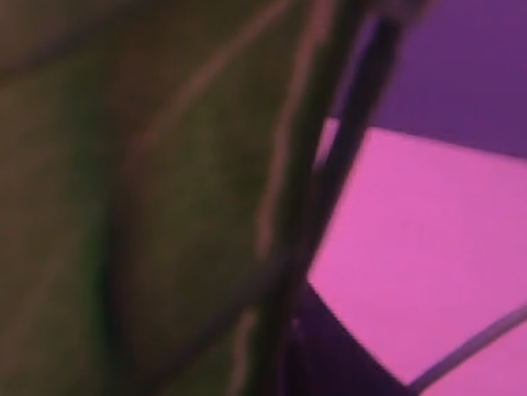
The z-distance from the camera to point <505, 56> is 777 mm.
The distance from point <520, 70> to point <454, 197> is 310 mm.
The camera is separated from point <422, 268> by 495 mm.
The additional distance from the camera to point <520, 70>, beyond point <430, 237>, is 268 mm.
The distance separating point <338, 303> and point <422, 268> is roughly 72 mm.
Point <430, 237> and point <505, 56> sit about 354 mm from each other.
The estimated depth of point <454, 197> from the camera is 546 mm.
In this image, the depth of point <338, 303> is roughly 464 mm.
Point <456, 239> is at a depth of 518 mm.
